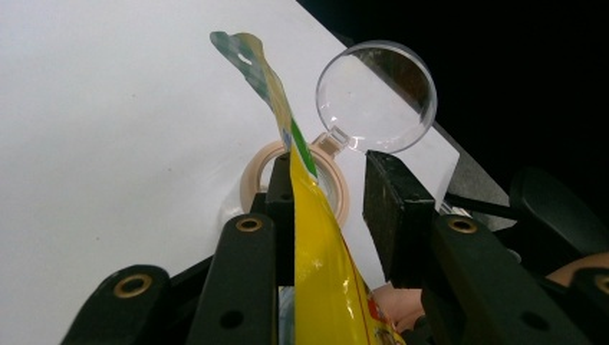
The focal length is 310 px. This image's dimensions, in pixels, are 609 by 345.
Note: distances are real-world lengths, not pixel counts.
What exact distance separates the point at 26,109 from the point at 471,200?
148.0cm

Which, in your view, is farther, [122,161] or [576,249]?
[576,249]

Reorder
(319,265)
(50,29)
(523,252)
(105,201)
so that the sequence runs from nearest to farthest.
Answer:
1. (319,265)
2. (105,201)
3. (50,29)
4. (523,252)

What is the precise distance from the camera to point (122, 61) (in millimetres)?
297

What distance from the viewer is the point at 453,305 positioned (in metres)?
0.07

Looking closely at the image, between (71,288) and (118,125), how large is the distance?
0.440 feet

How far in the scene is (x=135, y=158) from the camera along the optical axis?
0.873ft

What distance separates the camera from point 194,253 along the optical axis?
0.845 feet

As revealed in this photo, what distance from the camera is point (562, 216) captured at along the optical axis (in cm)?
35.2

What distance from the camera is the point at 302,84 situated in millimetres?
388

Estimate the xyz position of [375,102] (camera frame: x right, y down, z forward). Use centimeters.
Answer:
(5.0, -4.8, 21.4)

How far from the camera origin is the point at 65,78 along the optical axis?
26.7 cm

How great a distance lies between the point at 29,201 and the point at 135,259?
8.4cm

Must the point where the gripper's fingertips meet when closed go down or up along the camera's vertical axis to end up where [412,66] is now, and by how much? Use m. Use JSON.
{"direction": "up", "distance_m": 0.069}

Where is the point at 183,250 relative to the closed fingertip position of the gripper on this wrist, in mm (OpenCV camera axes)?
(-109, 58, 142)

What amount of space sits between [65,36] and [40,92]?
6.5cm

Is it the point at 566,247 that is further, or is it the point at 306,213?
the point at 566,247

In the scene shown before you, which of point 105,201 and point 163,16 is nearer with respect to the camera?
point 105,201

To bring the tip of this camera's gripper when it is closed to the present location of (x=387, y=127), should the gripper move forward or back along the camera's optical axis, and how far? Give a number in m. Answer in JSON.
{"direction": "forward", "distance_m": 0.105}

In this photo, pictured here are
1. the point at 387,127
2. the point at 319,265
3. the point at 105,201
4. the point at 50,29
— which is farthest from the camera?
the point at 50,29

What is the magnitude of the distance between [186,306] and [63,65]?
0.989 ft

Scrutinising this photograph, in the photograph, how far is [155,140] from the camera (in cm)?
28.1

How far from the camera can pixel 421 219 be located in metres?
0.08

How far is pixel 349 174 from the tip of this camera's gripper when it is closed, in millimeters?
255

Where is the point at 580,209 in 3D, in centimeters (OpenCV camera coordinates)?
(34.0, 4.6, 37.7)

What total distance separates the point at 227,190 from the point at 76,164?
12.1 centimetres

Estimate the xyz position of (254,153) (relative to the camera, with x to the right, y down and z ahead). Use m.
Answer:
(-0.049, -0.019, 0.320)
